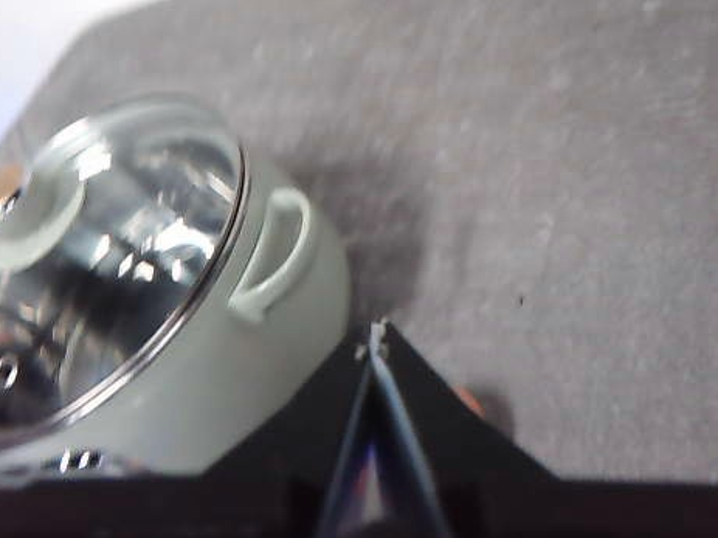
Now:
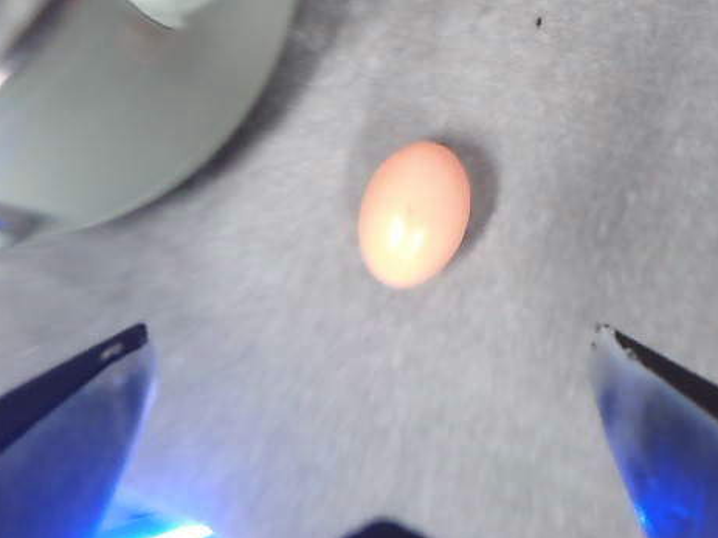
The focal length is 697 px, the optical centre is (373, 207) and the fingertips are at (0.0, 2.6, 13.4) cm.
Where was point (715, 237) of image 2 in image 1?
[688, 426]
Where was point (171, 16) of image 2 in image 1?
[253, 312]
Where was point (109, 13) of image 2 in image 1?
[216, 314]
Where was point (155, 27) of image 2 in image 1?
[244, 322]
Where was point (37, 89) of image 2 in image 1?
[171, 367]
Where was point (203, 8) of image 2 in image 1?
[275, 302]
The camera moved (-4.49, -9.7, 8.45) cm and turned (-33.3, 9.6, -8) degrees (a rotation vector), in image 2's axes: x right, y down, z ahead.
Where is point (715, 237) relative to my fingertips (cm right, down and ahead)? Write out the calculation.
In image 1: (688, 426)
Lens distortion: small
Without the rotation = (688, 426) rotated by (33.3, -9.6, 8) degrees = (546, 40)
Disparity in y = 40 − 237 = -197 px
Pixels from centre = 40 − 207 = -167 px
Depth = (focal length × move down − pixels from centre × move ahead) / disparity = (697 × (-9.7) − (-167) × 8.45) / (-197) = (-6760.9 − (-1411.15)) / (-197) = -5349.75 / (-197) = 27.2 cm
Right of the camera = (x − centre x) × depth / focal length = (715 − 373) × 27.2 / 697 = 13.3 cm
Down from the camera = (y − centre y) × depth / focal length = (237 − 207) × 27.2 / 697 = 1.2 cm
From the fingertips = (right, down, depth) − fingertips = (13.3, 1.2, 27.2) − (0.0, 2.6, 13.4) = (13.3, -1.4, 13.8) cm
Between the fingers? no
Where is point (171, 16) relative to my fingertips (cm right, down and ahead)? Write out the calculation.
In image 1: (253, 312)
Lens distortion: small
Without the rotation = (253, 312) rotated by (33.3, -9.6, 8) degrees = (122, -150)
Disparity in y = -150 − 16 = -166 px
Pixels from centre = -150 − 207 = -357 px
Depth = (focal length × move down − pixels from centre × move ahead) / disparity = (697 × (-9.7) − (-357) × 8.45) / (-166) = (-6760.9 − (-3016.65)) / (-166) = -3744.25 / (-166) = 22.6 cm
Right of the camera = (x − centre x) × depth / focal length = (171 − 373) × 22.6 / 697 = -6.5 cm
Down from the camera = (y − centre y) × depth / focal length = (16 − 207) × 22.6 / 697 = -6.2 cm
From the fingertips = (right, down, depth) − fingertips = (-6.5, -6.2, 22.6) − (0.0, 2.6, 13.4) = (-6.5, -8.8, 9.2) cm
Between the fingers? no
